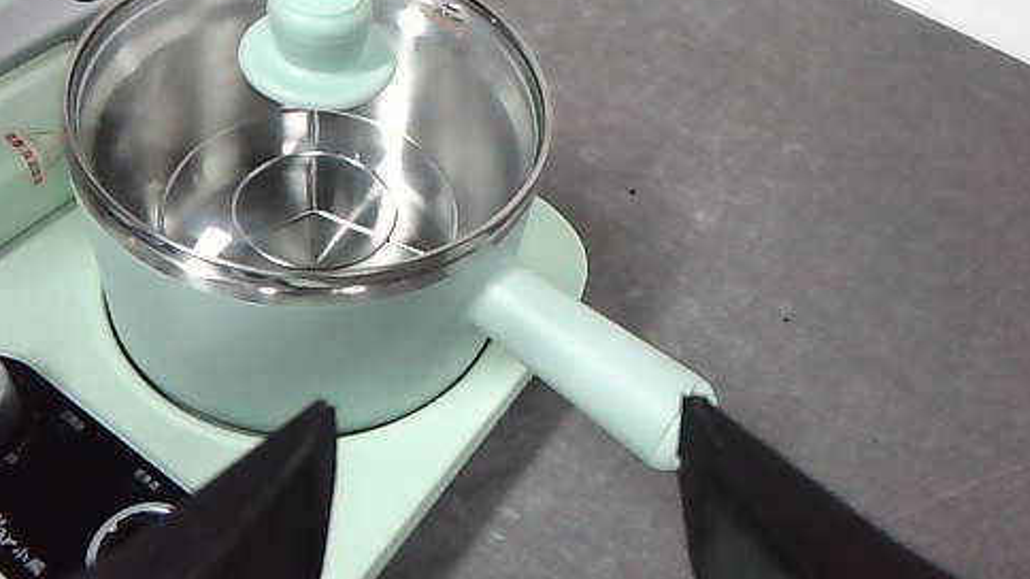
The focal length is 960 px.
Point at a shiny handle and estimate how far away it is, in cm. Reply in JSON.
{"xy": [609, 373], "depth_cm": 29.7}
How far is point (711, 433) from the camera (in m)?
0.108
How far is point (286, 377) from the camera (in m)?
0.303
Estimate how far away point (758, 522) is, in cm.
9.1
